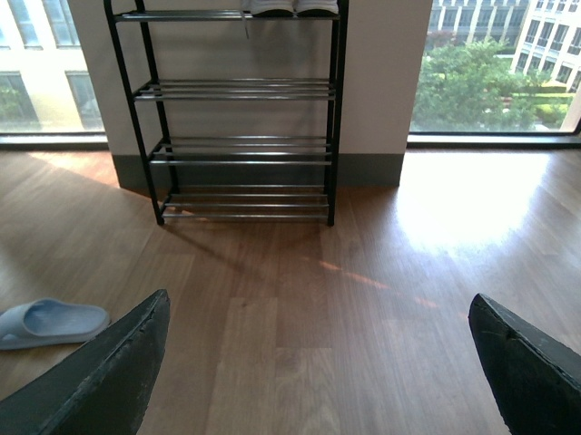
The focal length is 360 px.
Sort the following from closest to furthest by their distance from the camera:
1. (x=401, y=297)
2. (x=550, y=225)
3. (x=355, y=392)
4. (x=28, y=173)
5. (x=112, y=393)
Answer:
(x=112, y=393), (x=355, y=392), (x=401, y=297), (x=550, y=225), (x=28, y=173)

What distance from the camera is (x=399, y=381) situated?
24.51 inches

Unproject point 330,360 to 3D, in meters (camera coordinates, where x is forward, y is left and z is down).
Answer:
(0.660, -0.074, 0.254)

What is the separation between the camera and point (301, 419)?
571 mm

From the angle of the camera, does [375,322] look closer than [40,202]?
Yes

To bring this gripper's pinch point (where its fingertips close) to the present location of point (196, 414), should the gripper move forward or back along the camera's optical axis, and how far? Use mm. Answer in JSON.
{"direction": "forward", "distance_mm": 477}

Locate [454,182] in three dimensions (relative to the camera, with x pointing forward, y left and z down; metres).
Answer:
(1.270, -0.577, -0.139)

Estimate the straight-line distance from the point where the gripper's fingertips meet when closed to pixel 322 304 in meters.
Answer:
0.694

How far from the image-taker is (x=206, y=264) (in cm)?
88.3

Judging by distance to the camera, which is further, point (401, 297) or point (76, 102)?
point (76, 102)

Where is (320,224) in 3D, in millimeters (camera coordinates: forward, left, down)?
(1042, -87, 7)

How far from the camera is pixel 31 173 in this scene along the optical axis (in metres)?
1.327

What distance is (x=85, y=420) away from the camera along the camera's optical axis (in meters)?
0.062

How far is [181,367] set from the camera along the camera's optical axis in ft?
2.125

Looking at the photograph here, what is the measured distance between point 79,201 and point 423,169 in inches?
47.56

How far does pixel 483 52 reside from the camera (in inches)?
54.51

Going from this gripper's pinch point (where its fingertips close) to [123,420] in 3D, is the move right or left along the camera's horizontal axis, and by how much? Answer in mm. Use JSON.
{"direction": "left", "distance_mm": 42}

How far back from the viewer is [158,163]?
1.035 metres

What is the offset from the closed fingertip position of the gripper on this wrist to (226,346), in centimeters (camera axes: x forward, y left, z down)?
(58.4, 13.0, 21.5)

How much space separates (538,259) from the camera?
89.3cm

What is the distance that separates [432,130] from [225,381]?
4.427 ft

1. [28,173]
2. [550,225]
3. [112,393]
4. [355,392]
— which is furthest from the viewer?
[28,173]

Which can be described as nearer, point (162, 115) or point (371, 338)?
point (371, 338)

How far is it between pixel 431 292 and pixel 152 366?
31.53 inches

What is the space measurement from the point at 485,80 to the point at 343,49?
94.9cm

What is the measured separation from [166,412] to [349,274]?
47.6 centimetres
